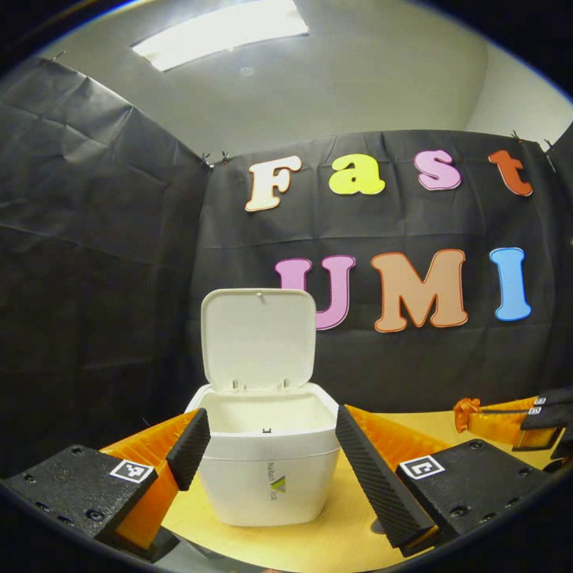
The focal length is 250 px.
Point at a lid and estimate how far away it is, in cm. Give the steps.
Position in the image: (256, 319)
Edge pixels: (201, 340), (314, 340)
Span in pixels = 314 − 201 = 113 px
True span ≈ 19.6 cm
Distance from the camera = focal length × true span / span in pixels = 250 × 19.6 / 113 = 43.4 cm
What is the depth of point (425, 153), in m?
0.75
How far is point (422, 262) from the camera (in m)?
0.76
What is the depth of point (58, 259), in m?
0.47
